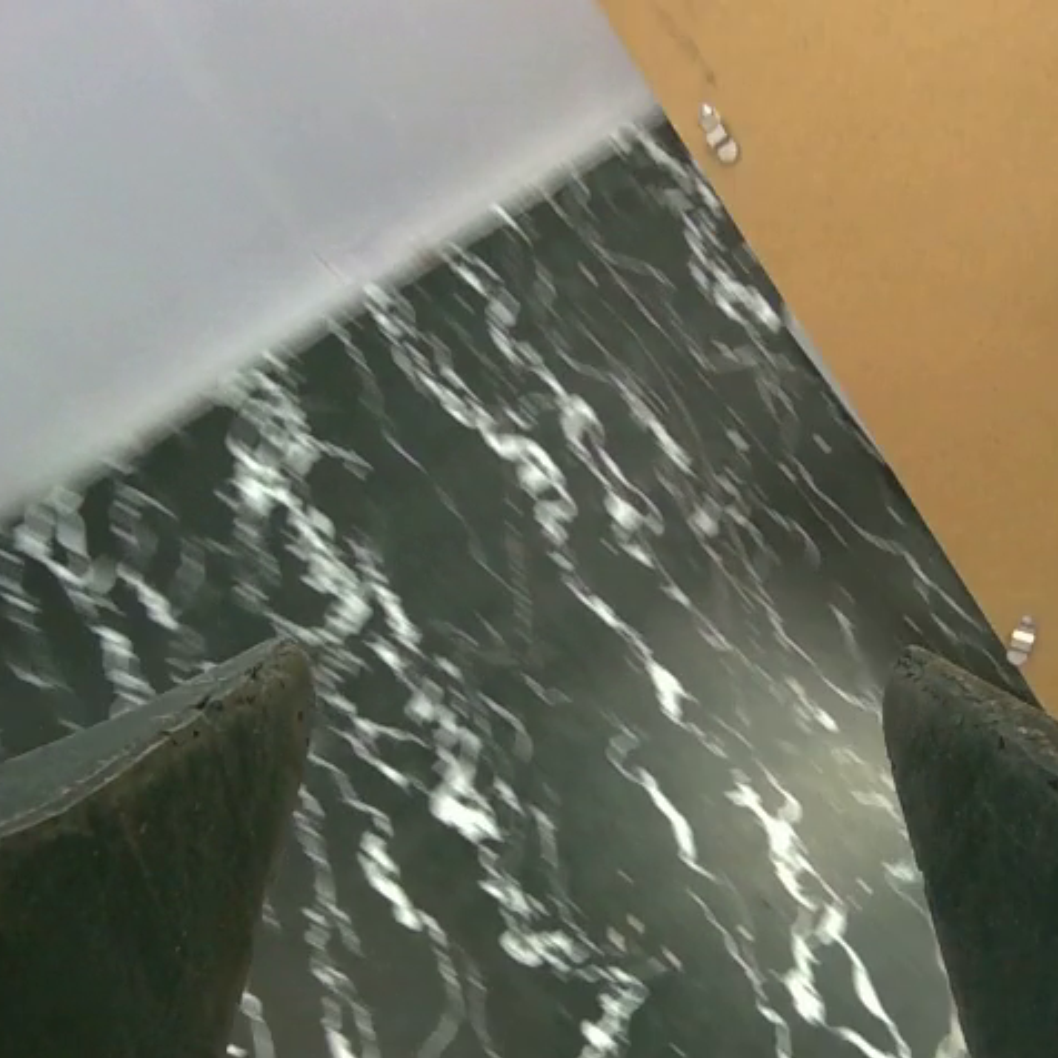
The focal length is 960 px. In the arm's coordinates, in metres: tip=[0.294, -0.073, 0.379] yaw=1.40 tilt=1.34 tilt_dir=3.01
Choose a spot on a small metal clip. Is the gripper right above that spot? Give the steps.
Small metal clip: pixel (1023, 639)
Spot straight below the gripper: (737, 902)
Offset right in the picture ~ 0.123 m
Offset up in the picture ~ 0.081 m
Picture right, in the arm's axes = (cos(yaw), sin(yaw)) = (cos(1.40), sin(1.40)) = (0.170, 0.985)
Picture up, in the arm's axes = (-sin(yaw), cos(yaw)) = (-0.985, 0.170)
Move = offset right * picture right + offset up * picture up = 0.123 * (0.170, 0.985) + 0.081 * (-0.985, 0.170) = (-0.059, 0.135) m
Goal = tip + move = (0.294, -0.073) + (-0.059, 0.135) = (0.235, 0.062) m
Length of the move = sqrt((-0.059)**2 + 0.135**2) = 0.147 m
Lined up (within 0.02 m)? 0.147 >= 0.02, so no
